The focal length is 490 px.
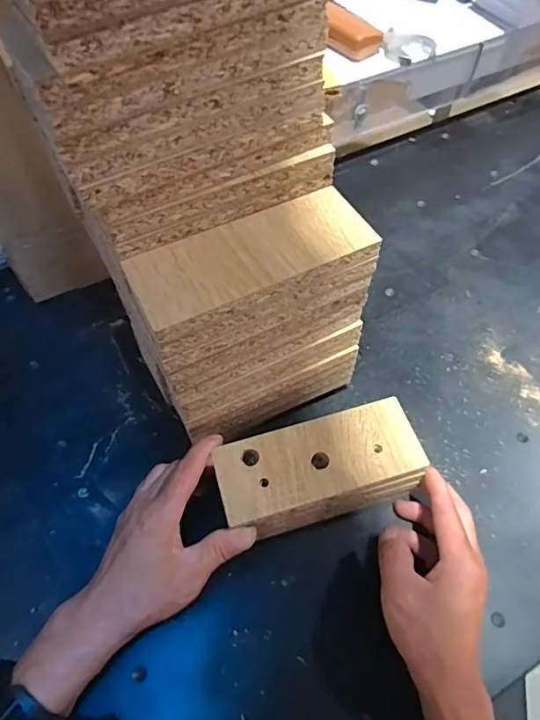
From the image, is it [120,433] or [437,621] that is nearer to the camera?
[437,621]

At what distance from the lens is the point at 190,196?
31.3 cm

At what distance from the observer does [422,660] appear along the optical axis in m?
0.32

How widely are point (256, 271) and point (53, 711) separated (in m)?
0.31

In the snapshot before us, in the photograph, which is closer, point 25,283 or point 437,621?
point 437,621

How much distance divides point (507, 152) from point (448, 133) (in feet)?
0.30

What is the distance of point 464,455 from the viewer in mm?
457

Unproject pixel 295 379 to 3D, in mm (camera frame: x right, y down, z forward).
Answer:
(22, 17, 426)

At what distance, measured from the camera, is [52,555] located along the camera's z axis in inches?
16.28

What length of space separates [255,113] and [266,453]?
0.25 m

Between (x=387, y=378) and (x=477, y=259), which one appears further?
(x=477, y=259)

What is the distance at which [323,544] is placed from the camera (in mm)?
415

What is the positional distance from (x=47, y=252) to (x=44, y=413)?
0.560 ft

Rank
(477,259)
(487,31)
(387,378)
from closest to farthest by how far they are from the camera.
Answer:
(387,378) → (477,259) → (487,31)

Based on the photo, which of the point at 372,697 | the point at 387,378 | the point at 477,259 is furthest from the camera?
the point at 477,259

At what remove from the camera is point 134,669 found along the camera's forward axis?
0.37 m

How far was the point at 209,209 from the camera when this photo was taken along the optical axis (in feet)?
1.07

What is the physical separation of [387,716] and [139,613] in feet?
0.64

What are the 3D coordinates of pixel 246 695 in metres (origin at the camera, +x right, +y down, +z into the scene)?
(-0.017, 0.248, 0.361)

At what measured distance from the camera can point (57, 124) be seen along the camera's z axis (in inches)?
9.42

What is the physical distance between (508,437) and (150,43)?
0.43 metres

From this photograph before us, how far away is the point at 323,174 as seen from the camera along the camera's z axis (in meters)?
0.35

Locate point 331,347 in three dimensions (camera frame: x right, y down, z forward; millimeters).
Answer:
(52, -11, 413)
